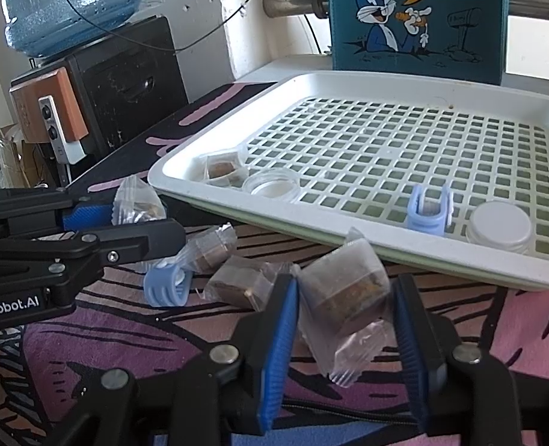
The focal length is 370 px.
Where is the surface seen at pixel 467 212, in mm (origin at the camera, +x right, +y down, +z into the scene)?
(119, -5, 207)

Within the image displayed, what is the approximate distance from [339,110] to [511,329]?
27.8 centimetres

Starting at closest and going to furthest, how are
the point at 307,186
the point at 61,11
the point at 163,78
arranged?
the point at 307,186 → the point at 61,11 → the point at 163,78

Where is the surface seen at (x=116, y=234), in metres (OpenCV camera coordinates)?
(-0.071, 0.006, 0.155)

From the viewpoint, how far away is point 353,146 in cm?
30.1

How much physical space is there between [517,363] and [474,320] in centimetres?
3.3

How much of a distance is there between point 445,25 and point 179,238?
438mm

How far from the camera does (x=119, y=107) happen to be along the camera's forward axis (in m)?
0.499

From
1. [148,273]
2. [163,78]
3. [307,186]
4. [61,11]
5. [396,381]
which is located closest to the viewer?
[396,381]

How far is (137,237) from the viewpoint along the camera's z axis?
161 mm

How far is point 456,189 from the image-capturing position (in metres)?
0.229

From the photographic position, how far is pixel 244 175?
0.899 ft

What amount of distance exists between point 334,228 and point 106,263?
111 millimetres

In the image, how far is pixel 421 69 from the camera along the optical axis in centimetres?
44.9

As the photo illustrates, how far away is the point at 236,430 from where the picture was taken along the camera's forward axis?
0.242 ft

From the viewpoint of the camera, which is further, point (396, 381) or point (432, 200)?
point (432, 200)

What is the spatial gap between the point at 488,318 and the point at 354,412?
8.3 centimetres

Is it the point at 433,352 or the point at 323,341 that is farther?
the point at 323,341

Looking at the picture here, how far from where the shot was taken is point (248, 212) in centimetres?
21.3

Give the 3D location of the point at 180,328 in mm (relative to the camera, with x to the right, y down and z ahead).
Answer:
(-55, 60, 201)

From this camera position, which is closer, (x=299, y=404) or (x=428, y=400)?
(x=428, y=400)

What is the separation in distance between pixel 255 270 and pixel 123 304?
0.094 m

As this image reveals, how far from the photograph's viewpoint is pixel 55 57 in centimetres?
44.6
